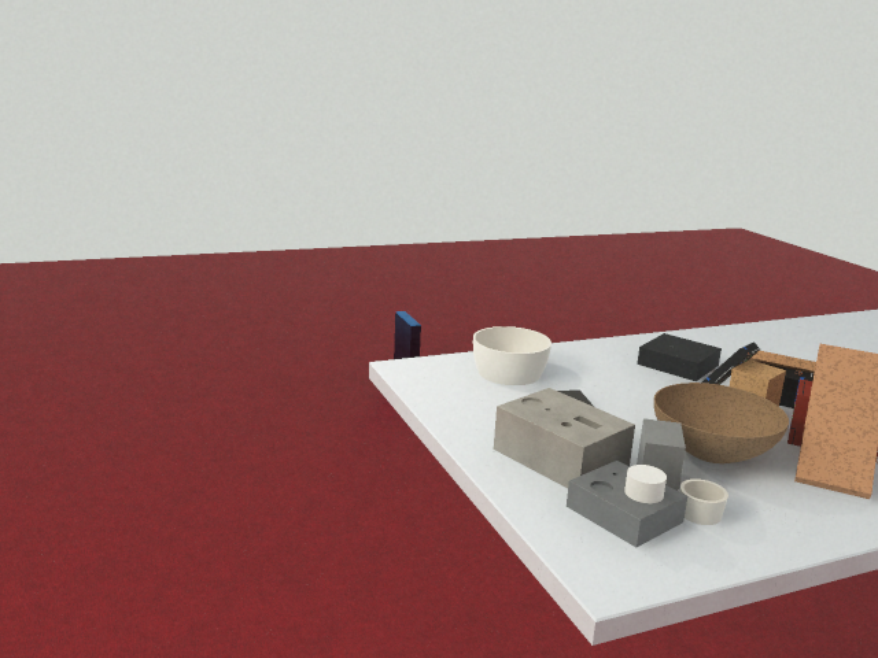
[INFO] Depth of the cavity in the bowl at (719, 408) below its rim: 58 millimetres
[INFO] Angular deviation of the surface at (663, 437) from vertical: 89 degrees
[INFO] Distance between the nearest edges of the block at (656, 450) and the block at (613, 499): 9 millimetres
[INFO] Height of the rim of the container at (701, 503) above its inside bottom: 23 millimetres
